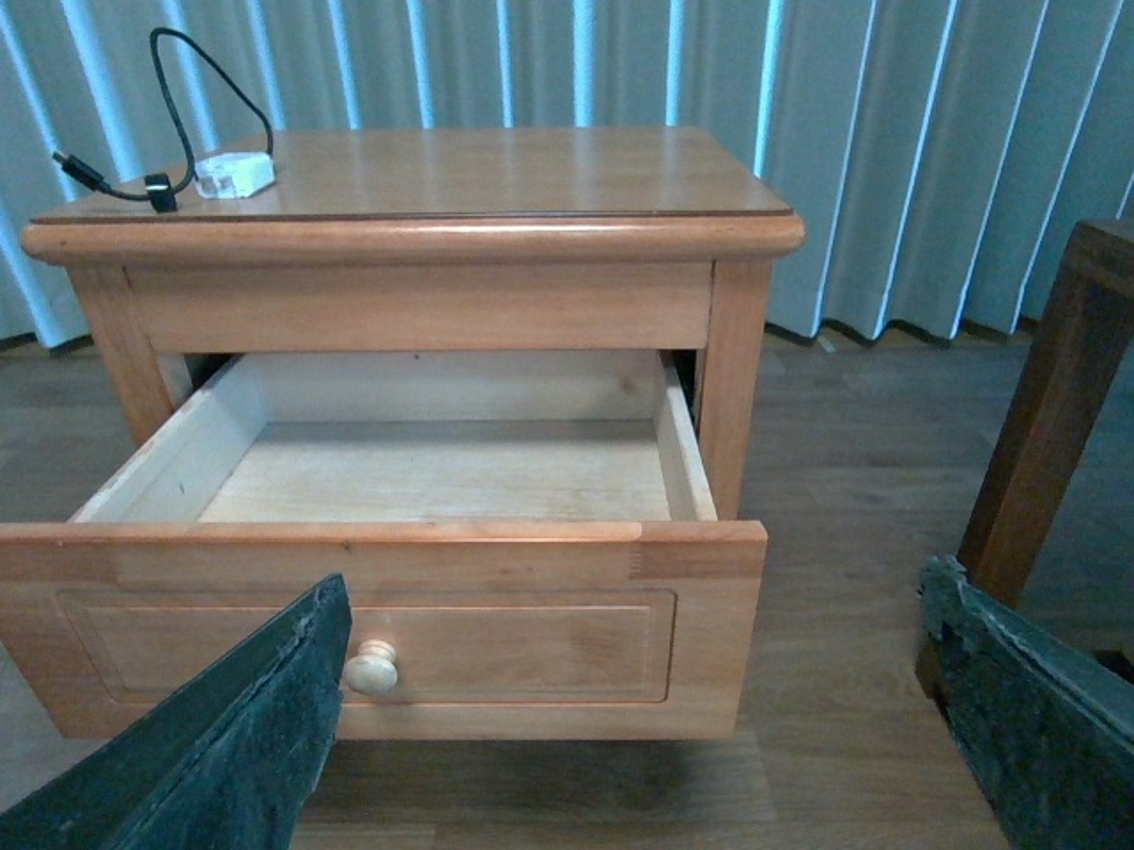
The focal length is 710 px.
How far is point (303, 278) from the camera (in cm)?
44.4
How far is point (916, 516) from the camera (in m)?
0.941
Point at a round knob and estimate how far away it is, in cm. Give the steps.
Pixel: (372, 673)
Edges: (371, 640), (371, 695)
Span in pixels = 695 − 640 = 55 px
Actual span ≈ 2.5 cm
Depth = focal length × actual span ÷ span in pixels = 710 × 2.5 ÷ 55 = 32.3 cm
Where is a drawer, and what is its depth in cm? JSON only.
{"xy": [505, 503], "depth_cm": 50.5}
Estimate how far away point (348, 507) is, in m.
0.503
